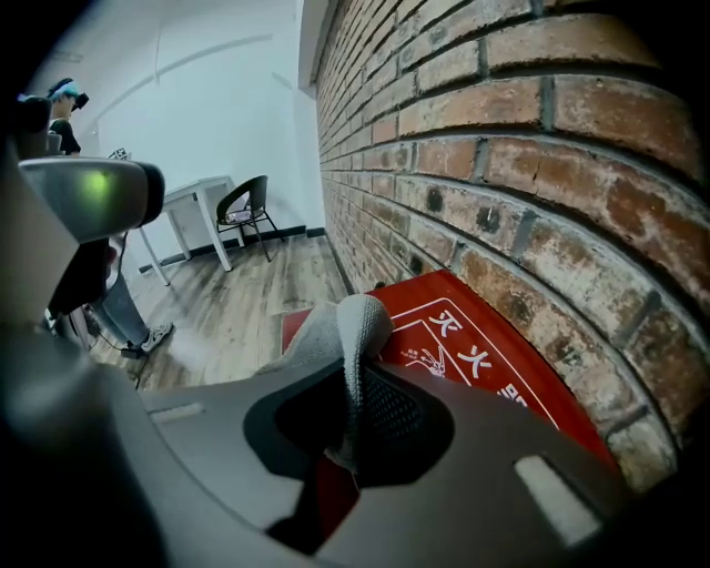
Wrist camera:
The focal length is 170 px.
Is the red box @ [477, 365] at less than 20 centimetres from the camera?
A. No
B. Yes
B
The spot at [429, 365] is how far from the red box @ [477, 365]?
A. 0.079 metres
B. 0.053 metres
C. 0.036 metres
C
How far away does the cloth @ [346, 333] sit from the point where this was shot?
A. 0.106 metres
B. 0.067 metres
A
